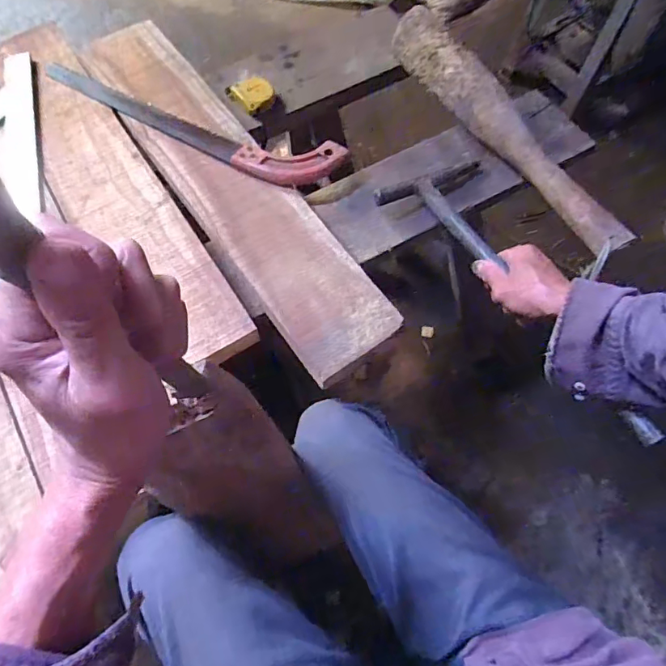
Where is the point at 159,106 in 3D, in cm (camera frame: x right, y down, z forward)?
(-25.9, -33.7, 73.1)

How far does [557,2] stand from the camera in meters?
1.305

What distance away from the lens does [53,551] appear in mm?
215

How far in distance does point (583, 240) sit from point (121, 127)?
644 mm

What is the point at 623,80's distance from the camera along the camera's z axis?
48.18 inches

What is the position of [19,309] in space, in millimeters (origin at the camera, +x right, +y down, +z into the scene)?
(-120, -9, 184)

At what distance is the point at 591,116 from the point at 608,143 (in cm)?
9.3

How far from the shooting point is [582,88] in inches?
52.60

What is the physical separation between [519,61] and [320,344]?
134.5 centimetres

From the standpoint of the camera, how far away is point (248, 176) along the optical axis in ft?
2.138

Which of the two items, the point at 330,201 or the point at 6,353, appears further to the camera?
the point at 330,201

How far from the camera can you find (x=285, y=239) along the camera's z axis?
62.2 cm

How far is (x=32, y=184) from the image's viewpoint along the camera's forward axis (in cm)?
65.5

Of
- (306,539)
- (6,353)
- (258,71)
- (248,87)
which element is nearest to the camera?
(6,353)

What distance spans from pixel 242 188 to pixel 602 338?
17.89 inches

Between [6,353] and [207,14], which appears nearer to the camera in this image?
[6,353]

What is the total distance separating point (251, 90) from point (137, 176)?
0.755 ft

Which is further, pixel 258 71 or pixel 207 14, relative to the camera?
pixel 207 14

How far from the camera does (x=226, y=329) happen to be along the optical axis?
0.570 m

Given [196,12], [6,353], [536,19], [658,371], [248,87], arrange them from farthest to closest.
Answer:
[196,12]
[536,19]
[248,87]
[658,371]
[6,353]

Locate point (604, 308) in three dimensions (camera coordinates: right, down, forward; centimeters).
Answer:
(25.1, -2.2, 47.1)

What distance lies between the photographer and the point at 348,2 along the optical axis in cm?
159.1

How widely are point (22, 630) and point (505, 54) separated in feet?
5.703
